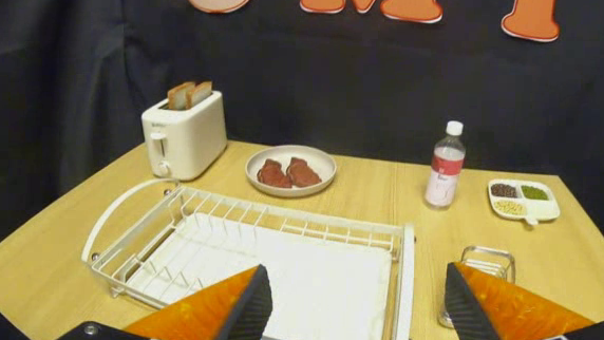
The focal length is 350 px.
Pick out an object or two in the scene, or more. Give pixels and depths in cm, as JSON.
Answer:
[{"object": "bottle", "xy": [444, 164], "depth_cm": 56.2}, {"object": "light wooden table", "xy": [580, 269], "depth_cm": 40.1}, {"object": "dish rack", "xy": [261, 255], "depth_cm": 49.7}]

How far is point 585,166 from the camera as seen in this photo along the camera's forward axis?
704 mm

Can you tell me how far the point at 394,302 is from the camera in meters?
0.41

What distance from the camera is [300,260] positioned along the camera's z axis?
488 millimetres

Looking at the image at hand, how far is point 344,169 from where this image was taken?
0.76 metres

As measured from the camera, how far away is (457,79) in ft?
2.41

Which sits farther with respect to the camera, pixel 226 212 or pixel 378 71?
pixel 378 71

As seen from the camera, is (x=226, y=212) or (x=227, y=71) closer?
(x=226, y=212)

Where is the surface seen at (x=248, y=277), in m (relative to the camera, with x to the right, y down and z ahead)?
(-0.024, 0.052, 0.140)

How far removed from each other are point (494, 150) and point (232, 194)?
2.121ft

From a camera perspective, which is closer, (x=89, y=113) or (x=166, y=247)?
(x=166, y=247)

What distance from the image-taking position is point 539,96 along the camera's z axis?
0.69 m

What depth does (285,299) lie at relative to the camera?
1.376 ft

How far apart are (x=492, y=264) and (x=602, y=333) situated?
40.5 centimetres

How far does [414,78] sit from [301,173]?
0.38 m

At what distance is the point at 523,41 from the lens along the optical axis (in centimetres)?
63.5

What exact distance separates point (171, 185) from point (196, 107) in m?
0.19

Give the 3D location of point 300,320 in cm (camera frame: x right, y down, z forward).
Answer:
(-0.9, 21.1, 38.7)
